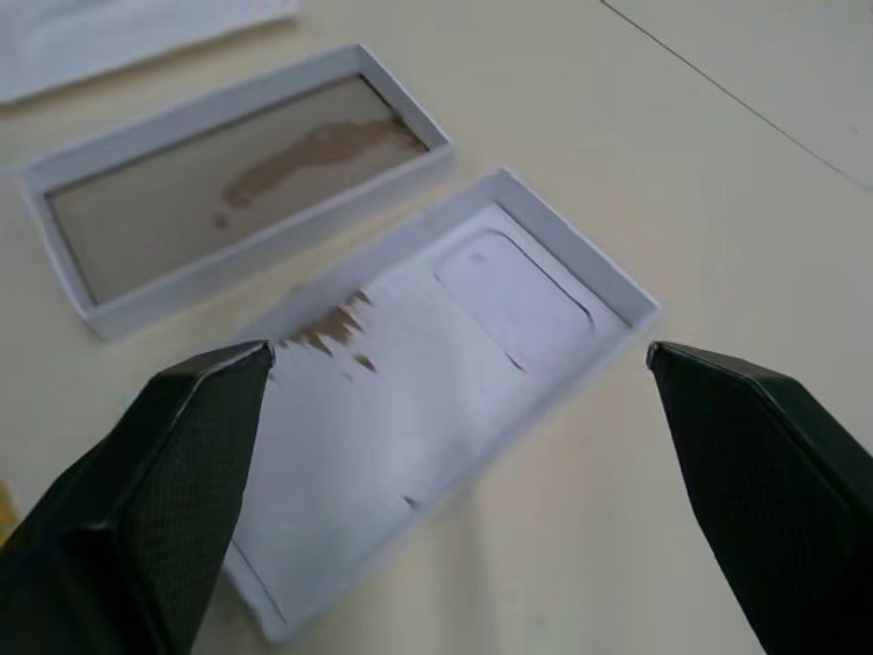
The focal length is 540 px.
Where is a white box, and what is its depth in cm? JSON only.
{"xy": [113, 317], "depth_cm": 21.7}
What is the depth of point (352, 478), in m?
0.20
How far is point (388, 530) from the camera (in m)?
0.19
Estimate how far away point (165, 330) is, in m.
0.23
